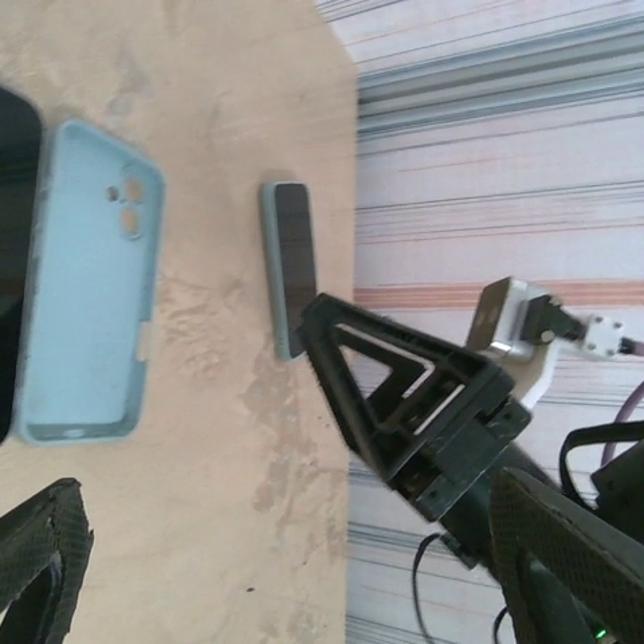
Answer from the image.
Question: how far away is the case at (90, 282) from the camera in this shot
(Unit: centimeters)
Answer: Approx. 25.9 centimeters

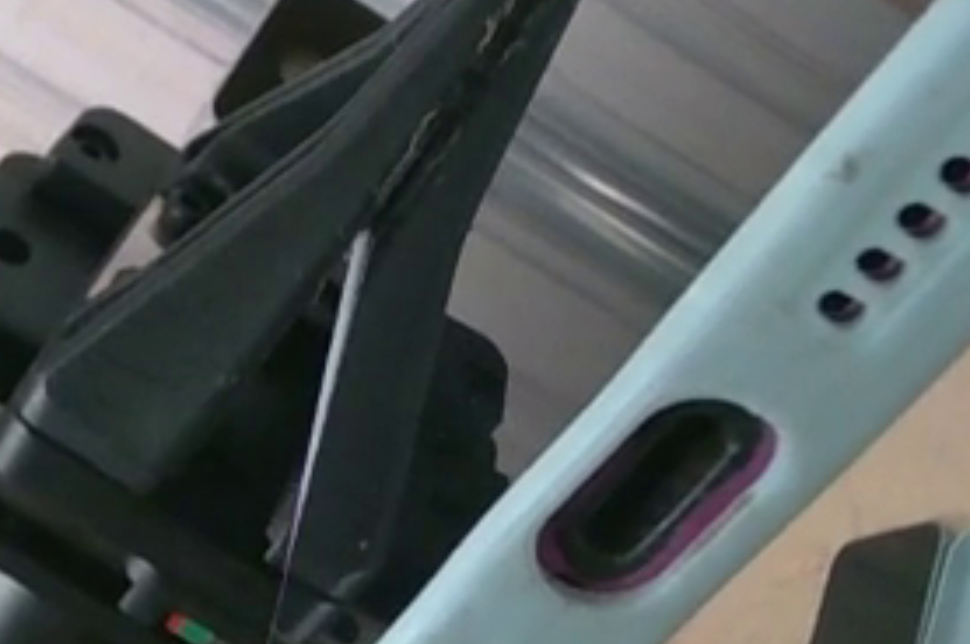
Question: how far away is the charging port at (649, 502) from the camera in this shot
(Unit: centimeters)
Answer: Approx. 6.7 centimeters

